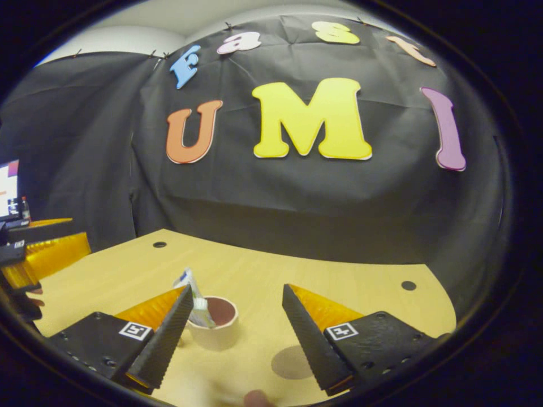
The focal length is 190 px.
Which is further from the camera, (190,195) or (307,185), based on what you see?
(190,195)

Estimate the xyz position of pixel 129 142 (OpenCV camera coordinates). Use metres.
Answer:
(-0.828, -0.437, 0.786)

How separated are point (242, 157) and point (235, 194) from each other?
148 mm

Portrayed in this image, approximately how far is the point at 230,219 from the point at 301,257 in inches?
11.37

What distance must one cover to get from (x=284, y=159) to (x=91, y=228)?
107.5 centimetres

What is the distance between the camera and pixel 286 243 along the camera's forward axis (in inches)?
22.71

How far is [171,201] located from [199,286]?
0.509m

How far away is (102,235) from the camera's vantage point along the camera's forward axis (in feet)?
2.246

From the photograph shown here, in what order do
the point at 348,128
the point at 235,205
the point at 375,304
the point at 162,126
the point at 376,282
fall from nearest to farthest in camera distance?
the point at 375,304
the point at 376,282
the point at 348,128
the point at 235,205
the point at 162,126

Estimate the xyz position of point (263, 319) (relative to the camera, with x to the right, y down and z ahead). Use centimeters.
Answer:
(-0.4, 26.0, 29.1)

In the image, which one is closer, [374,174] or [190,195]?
[374,174]

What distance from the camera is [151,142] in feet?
2.492

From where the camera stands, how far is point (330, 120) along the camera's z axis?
0.493 meters

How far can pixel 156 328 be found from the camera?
0.201 feet

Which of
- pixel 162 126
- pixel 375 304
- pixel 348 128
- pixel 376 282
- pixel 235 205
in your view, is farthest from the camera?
pixel 162 126

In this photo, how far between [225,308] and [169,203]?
672 millimetres

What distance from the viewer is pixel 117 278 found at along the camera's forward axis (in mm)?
333

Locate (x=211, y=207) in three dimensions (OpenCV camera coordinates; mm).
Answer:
(-224, 18, 653)

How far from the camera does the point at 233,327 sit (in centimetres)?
19.8

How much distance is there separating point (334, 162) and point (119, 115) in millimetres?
1190

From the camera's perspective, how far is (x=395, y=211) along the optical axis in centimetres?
44.3

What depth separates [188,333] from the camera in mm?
231

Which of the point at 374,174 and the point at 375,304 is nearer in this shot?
the point at 375,304
